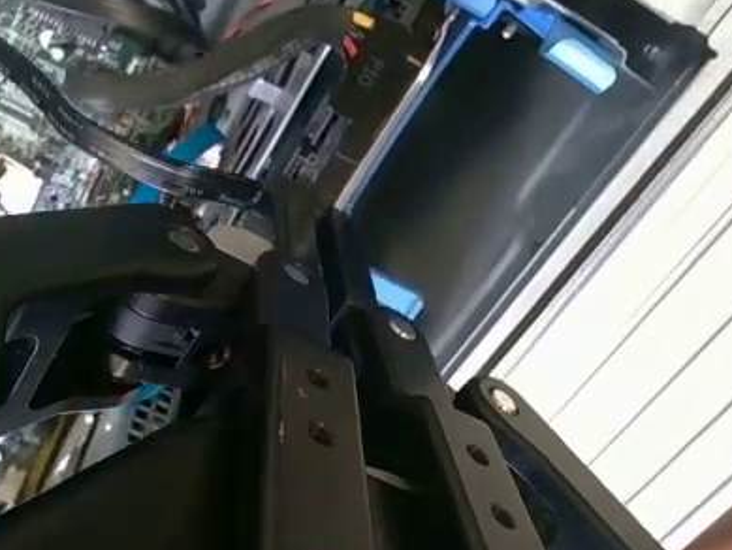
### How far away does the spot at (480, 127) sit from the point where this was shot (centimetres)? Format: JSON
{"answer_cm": 25.4}

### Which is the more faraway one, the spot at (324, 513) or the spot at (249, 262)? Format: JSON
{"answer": "spot at (249, 262)"}

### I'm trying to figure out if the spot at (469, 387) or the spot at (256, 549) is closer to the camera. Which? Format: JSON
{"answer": "spot at (256, 549)"}

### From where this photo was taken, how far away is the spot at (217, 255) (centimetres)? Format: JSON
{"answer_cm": 11.9}

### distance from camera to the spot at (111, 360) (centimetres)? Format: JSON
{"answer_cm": 10.4}

